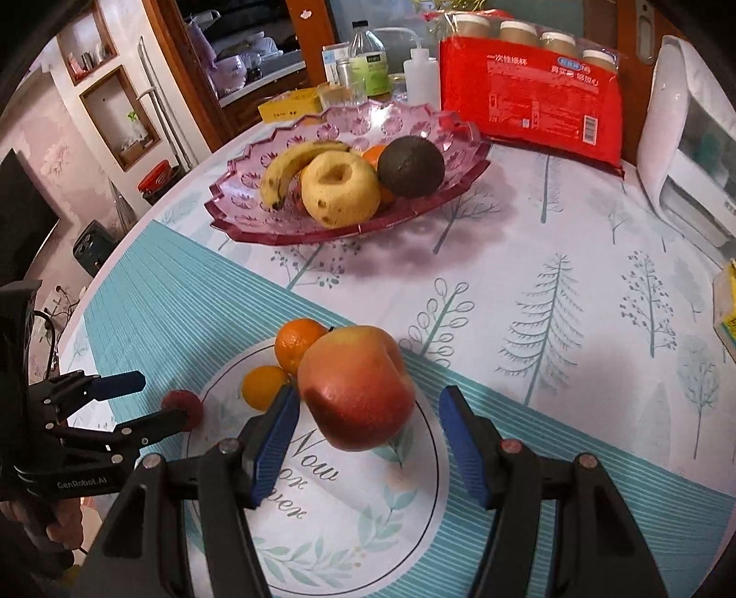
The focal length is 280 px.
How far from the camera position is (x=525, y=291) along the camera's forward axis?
0.657 ft

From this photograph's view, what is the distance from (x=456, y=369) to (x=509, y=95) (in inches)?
13.95

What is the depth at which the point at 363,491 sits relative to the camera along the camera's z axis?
0.15m

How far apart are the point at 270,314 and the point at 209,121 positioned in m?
1.25

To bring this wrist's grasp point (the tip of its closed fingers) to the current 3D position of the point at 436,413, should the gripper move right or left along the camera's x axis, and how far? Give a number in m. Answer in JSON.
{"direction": "right", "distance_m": 0.042}

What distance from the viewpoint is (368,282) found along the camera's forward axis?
0.23 m

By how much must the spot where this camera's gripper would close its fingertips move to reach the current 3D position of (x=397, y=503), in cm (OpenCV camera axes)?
(1.6, 7.8, 1.5)

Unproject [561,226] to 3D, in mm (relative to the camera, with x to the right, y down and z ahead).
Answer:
(197, -93, 228)

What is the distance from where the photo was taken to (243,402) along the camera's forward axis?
19.3 cm

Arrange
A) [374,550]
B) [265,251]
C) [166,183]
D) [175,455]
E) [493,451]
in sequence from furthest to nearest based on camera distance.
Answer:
[166,183] → [265,251] → [175,455] → [374,550] → [493,451]

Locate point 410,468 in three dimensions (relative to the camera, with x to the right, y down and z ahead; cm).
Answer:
(2.5, 9.3, 15.4)

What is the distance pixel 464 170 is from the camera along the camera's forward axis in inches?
7.76

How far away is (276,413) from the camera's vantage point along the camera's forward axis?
9.4 centimetres

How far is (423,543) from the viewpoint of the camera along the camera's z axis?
5.02 inches

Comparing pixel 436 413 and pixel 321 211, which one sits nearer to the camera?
pixel 436 413

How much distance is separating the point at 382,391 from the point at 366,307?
0.10m

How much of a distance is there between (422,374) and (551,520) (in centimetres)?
14.1

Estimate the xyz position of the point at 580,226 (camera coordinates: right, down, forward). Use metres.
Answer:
(0.224, -0.096, 0.224)

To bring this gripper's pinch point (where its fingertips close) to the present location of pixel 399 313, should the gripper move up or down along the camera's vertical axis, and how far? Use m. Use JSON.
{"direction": "up", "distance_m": 0.039}

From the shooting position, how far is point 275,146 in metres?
0.29

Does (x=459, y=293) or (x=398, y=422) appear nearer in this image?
(x=398, y=422)

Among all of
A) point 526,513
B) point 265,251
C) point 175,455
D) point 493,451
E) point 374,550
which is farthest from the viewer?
point 265,251

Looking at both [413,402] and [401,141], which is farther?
[401,141]

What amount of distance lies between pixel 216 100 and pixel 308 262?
4.131 feet

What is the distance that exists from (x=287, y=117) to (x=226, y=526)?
0.67 meters

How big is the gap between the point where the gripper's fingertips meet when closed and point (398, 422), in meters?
0.02

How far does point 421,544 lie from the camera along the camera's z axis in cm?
12.7
